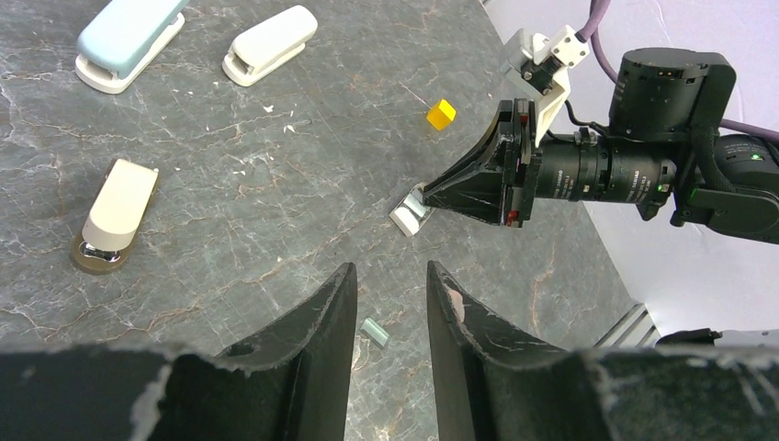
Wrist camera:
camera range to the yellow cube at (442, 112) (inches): 19.7
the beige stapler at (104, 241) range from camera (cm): 19.9
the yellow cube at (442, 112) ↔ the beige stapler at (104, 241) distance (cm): 39.4
